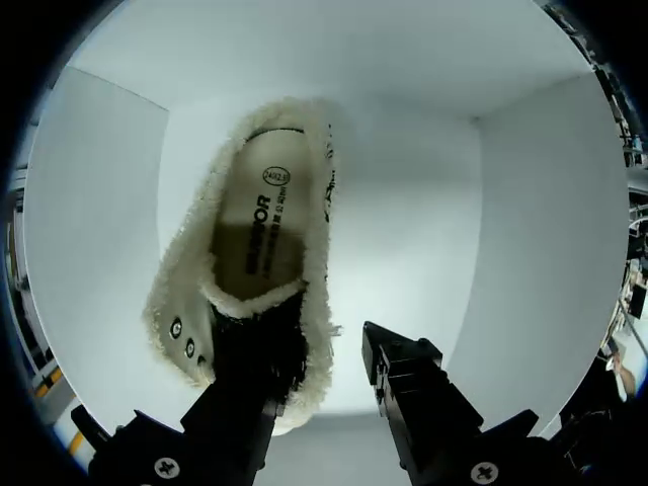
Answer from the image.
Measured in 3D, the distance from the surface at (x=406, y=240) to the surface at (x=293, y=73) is 154 millimetres.
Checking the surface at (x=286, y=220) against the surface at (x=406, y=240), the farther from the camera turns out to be the surface at (x=406, y=240).
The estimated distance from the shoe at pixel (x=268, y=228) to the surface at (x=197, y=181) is 81 millimetres.
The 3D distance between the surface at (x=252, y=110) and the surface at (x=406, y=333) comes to 232 millimetres.
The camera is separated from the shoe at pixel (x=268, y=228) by 127 millimetres.
